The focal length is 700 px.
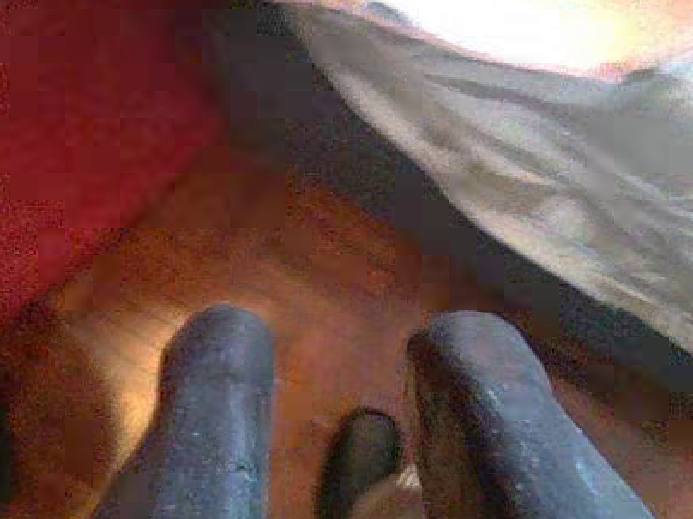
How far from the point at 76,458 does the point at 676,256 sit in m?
0.533

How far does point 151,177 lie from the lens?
577mm

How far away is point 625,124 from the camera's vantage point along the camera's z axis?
0.307 meters

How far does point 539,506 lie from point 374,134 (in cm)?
38.3

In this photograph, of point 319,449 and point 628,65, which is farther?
point 319,449

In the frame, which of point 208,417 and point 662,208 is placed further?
point 662,208

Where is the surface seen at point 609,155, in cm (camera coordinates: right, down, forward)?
(11.8, -4.7, 32.5)

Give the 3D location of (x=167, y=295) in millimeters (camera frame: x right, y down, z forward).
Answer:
(-176, 35, 653)

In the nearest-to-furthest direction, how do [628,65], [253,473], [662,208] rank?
[253,473]
[628,65]
[662,208]

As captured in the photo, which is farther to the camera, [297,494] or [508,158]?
[297,494]

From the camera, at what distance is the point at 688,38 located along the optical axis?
0.809ft

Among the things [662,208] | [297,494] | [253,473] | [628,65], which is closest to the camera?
[253,473]

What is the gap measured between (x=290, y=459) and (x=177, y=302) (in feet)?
0.609

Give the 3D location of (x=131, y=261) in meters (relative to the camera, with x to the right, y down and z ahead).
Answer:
(-0.212, 0.002, 0.655)

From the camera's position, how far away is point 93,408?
632mm

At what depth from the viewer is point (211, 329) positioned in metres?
0.090

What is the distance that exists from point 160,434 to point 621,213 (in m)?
0.339

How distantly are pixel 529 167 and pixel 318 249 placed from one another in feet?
1.068

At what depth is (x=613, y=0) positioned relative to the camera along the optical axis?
10.19 inches

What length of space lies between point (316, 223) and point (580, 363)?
0.932 feet

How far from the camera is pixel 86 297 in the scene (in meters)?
0.649

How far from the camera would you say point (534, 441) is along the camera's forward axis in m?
0.069

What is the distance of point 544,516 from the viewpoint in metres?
0.061
